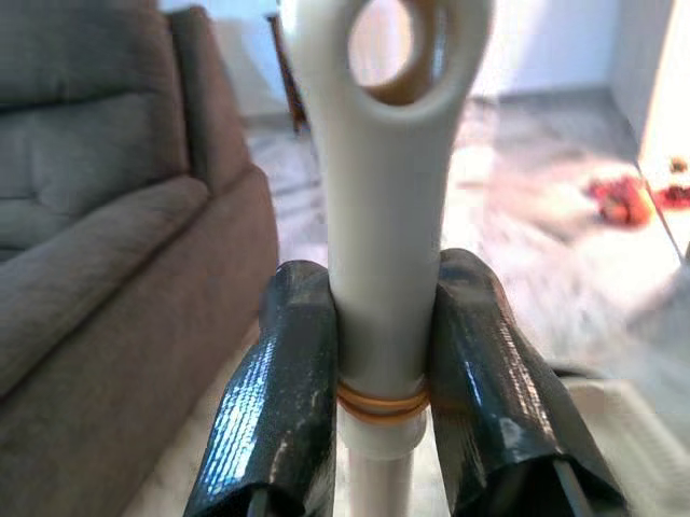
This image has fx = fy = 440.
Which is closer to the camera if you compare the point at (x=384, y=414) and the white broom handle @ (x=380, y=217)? white broom handle @ (x=380, y=217)
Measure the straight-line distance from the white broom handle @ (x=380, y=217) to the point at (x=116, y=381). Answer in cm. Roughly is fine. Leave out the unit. 88
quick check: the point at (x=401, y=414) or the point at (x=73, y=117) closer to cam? point at (x=401, y=414)
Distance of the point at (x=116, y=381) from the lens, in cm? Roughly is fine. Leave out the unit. 80
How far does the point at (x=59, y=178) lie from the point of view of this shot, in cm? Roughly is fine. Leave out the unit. 90
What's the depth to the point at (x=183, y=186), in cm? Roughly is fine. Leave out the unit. 91
